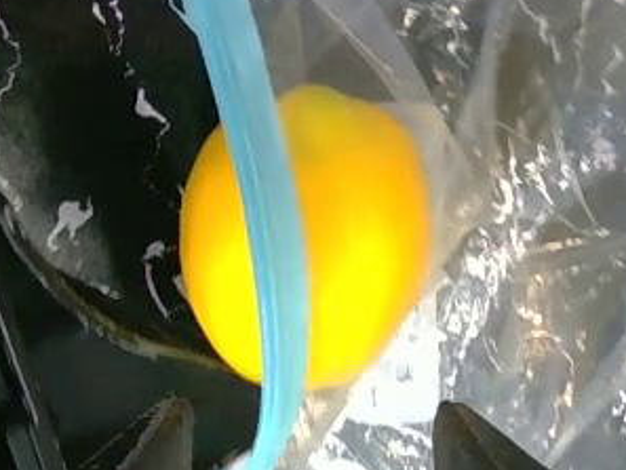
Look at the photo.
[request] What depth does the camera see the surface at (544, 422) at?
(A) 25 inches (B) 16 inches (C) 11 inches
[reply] (C)
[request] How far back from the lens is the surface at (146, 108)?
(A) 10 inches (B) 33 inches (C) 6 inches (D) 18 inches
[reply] (A)
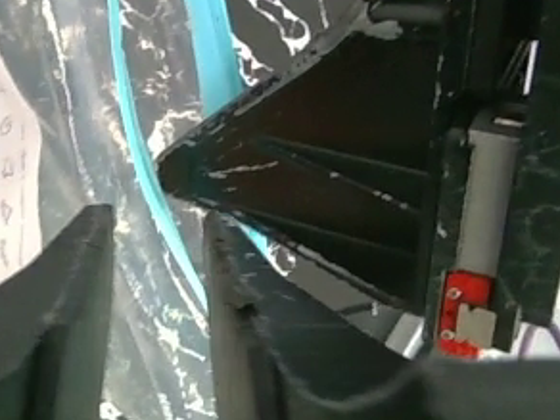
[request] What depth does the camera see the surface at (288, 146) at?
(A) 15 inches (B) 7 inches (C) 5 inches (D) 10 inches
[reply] (B)
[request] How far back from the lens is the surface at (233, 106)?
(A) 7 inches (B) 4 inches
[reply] (A)
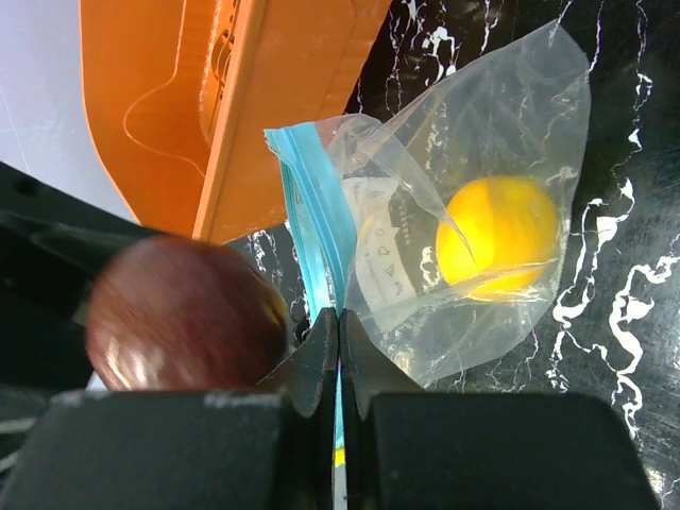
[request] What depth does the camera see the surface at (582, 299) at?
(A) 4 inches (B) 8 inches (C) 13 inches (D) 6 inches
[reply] (C)
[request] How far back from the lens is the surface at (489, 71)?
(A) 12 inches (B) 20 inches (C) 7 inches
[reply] (A)
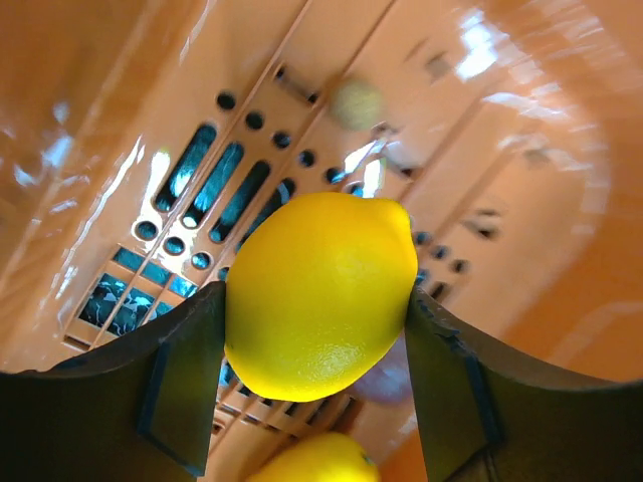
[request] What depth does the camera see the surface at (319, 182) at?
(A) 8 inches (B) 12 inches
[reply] (A)
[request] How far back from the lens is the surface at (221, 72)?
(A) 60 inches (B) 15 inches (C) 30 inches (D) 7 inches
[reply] (D)
